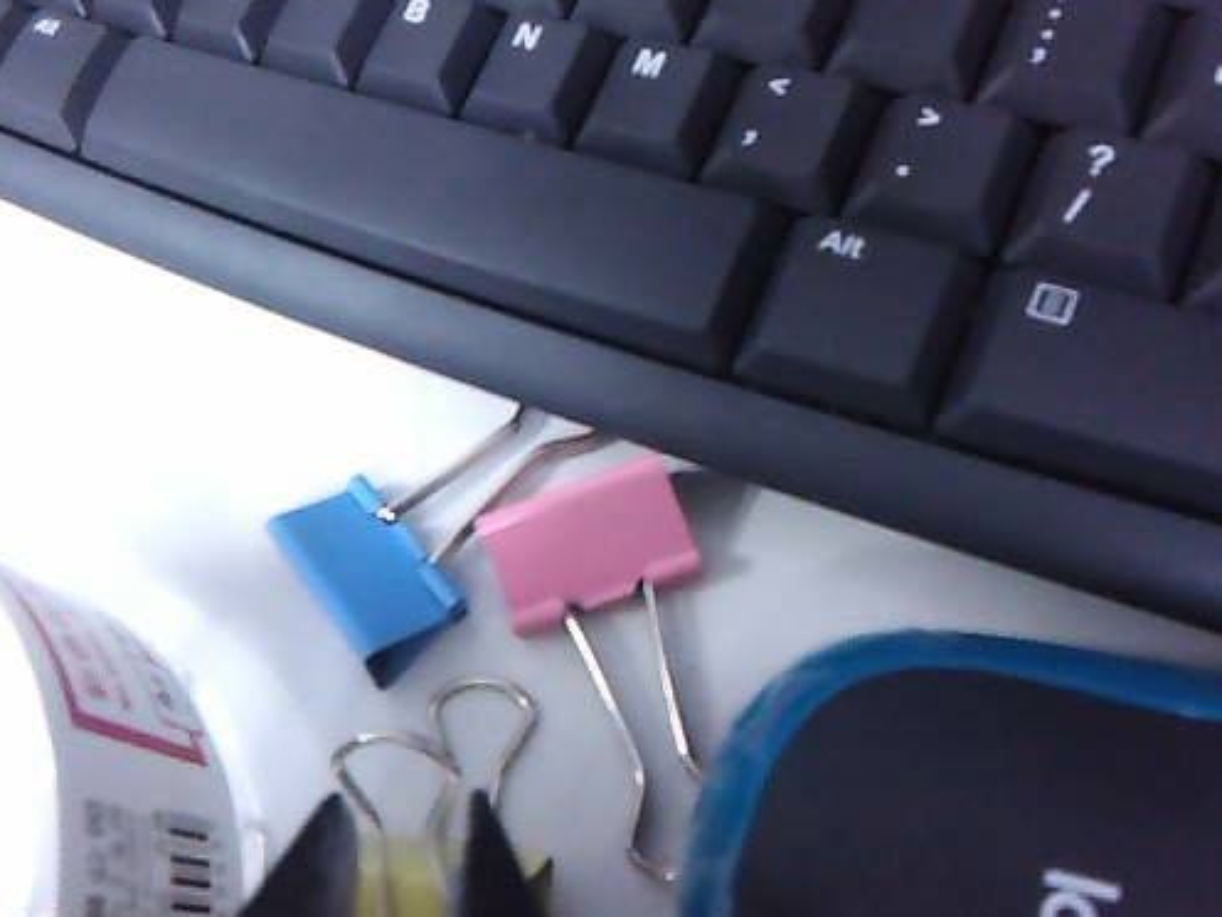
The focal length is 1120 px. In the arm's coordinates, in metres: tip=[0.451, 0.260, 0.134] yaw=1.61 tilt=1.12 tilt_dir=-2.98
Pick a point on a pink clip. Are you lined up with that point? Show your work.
Pink clip: pixel (580, 546)
Going straight down, the gripper lands at: (537, 883)
Gap right in the picture ~ 0.007 m
Gap up in the picture ~ 0.038 m
Picture right, in the arm's axes = (cos(yaw), sin(yaw)) = (cos(1.61), sin(1.61)) = (-0.039, 0.999)
Picture up, in the arm's axes = (-sin(yaw), cos(yaw)) = (-0.999, -0.039)
Move = gap right * picture right + gap up * picture up = 0.007 * (-0.039, 0.999) + 0.038 * (-0.999, -0.039) = (-0.038, 0.006) m
New position = tip + move = (0.451, 0.260) + (-0.038, 0.006) = (0.413, 0.266) m
Distance to move = sqrt((-0.038)**2 + 0.006**2) = 0.038 m
Lined up (within 0.02 m)? 0.038 >= 0.02, so no
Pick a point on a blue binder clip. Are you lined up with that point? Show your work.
Blue binder clip: pixel (388, 590)
Going straight down, the gripper lands at: (537, 883)
Gap right in the picture ~ -0.019 m
Gap up in the picture ~ 0.034 m
Picture right, in the arm's axes = (cos(yaw), sin(yaw)) = (cos(1.61), sin(1.61)) = (-0.039, 0.999)
Picture up, in the arm's axes = (-sin(yaw), cos(yaw)) = (-0.999, -0.039)
Move = gap right * picture right + gap up * picture up = -0.019 * (-0.039, 0.999) + 0.034 * (-0.999, -0.039) = (-0.033, -0.020) m
New position = tip + move = (0.451, 0.260) + (-0.033, -0.020) = (0.418, 0.240) m
Distance to move = sqrt((-0.033)**2 + (-0.020)**2) = 0.039 m
Lined up (within 0.02 m)? 0.039 >= 0.02, so no
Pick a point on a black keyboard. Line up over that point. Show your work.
Black keyboard: pixel (819, 139)
Going straight down, the gripper lands at: (537, 883)
Gap right in the picture ~ 0.042 m
Gap up in the picture ~ 0.081 m
Picture right, in the arm's axes = (cos(yaw), sin(yaw)) = (cos(1.61), sin(1.61)) = (-0.039, 0.999)
Picture up, in the arm's axes = (-sin(yaw), cos(yaw)) = (-0.999, -0.039)
Move = gap right * picture right + gap up * picture up = 0.042 * (-0.039, 0.999) + 0.081 * (-0.999, -0.039) = (-0.083, 0.039) m
New position = tip + move = (0.451, 0.260) + (-0.083, 0.039) = (0.368, 0.299) m
Distance to move = sqrt((-0.083)**2 + 0.039**2) = 0.092 m
Already lined up (within 0.02 m)? 0.092 >= 0.02, so no
